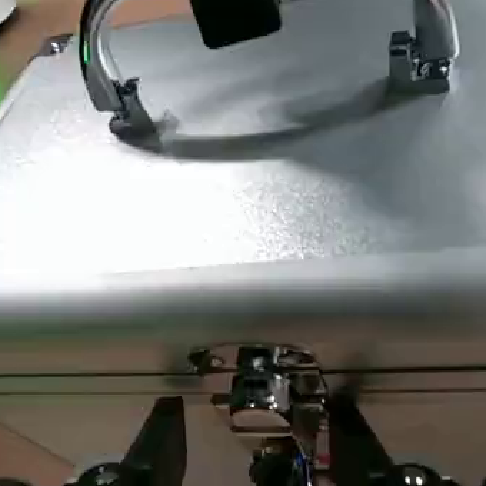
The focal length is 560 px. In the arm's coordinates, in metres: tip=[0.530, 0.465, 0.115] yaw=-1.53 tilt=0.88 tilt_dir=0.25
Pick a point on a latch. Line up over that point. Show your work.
Latch: at (266, 408)
Going straight down, the gripper lands at: (261, 420)
Offset right in the image ≈ 0.009 m
Offset up in the image ≈ -0.007 m (measured parallel to the ground, though from here the point appears above the landing spot)
Image right, in the arm's axes = (cos(yaw), sin(yaw)) = (cos(-1.53), sin(-1.53)) = (0.041, -0.999)
Image up, in the arm's axes = (-sin(yaw), cos(yaw)) = (0.999, 0.041)
Move = offset right × image right + offset up × image up = 0.009 × (0.041, -0.999) + (-0.007) × (0.999, 0.041) = (-0.007, -0.009) m
Goal = tip + move = (0.530, 0.465) + (-0.007, -0.009) = (0.523, 0.456) m
Length of the move = √((-0.007)² + (-0.009)²) = 0.011 m
Lined up to begin with (within 0.02 m)? 0.011 < 0.02, so yes
